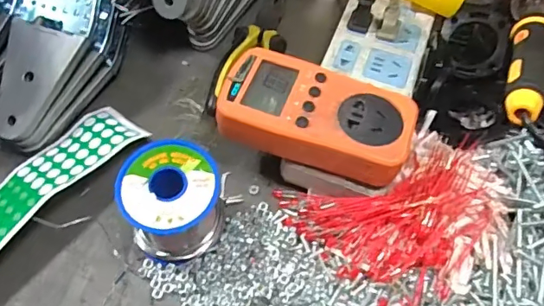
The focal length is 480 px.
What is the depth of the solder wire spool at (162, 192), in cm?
33.3
